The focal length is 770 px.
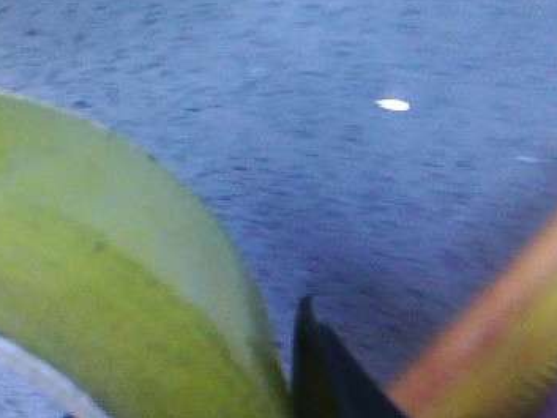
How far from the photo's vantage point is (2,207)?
0.245ft

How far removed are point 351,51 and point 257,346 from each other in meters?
0.213

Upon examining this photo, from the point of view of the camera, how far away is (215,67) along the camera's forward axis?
0.293 meters

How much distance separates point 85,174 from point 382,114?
216 millimetres

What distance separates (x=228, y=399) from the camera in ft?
0.276

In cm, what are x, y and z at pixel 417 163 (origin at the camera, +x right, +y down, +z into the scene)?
(5.2, -1.7, 29.6)

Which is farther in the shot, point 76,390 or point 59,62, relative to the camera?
point 59,62

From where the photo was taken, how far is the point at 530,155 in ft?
0.983

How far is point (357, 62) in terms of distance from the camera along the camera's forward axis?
29.8 centimetres

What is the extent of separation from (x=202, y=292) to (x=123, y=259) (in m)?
0.014

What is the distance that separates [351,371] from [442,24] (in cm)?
22.8

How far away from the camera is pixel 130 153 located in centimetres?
11.6

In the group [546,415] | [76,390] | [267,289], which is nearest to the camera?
[76,390]

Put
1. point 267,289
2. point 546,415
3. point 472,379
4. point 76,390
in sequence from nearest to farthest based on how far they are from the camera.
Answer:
point 76,390 < point 472,379 < point 546,415 < point 267,289

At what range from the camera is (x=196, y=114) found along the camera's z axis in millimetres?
290

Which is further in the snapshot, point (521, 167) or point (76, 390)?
point (521, 167)

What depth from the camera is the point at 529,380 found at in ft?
0.860

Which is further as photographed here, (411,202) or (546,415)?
(411,202)

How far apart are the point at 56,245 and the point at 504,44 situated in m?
0.260

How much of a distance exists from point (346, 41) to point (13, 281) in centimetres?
24.0

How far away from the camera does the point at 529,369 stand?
0.850 feet

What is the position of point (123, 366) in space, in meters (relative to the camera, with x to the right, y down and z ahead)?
(-0.016, 0.016, 0.079)

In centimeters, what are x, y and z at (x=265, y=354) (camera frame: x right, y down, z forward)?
(-0.2, 1.9, 10.3)
